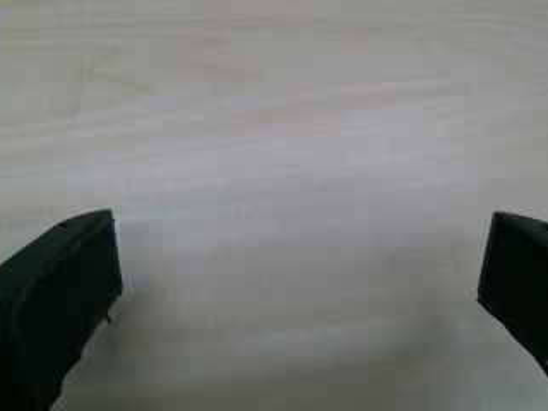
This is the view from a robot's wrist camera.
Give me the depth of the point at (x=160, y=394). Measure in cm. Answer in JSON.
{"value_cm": 9.2}

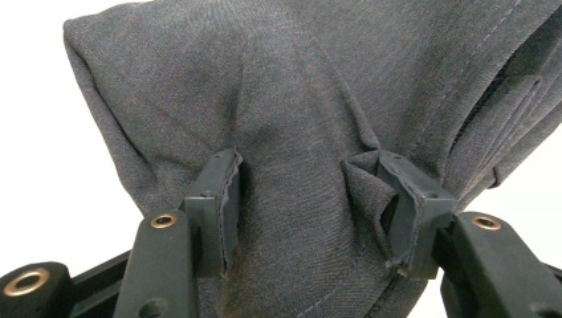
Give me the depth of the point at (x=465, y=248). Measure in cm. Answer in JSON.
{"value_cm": 6.6}

